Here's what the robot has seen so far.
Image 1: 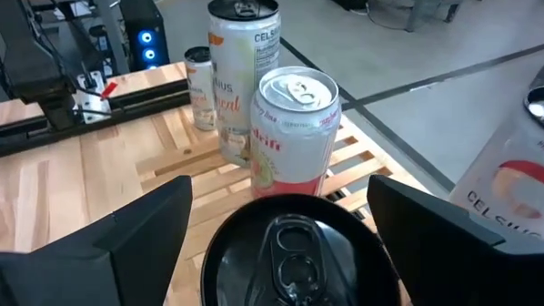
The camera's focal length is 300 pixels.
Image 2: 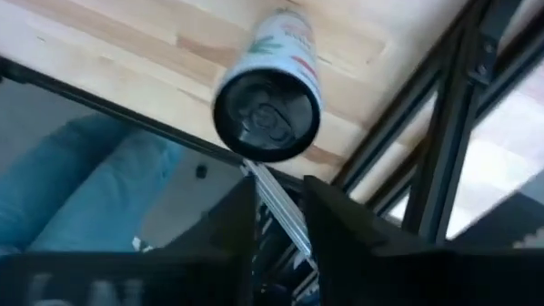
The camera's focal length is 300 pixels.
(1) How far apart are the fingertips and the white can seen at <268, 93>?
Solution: about 54 millimeters
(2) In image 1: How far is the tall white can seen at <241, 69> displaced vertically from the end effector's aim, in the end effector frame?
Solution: up by 26 millimeters
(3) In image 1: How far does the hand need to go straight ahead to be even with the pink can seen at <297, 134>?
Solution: about 85 millimeters
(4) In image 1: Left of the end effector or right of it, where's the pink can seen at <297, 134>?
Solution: right
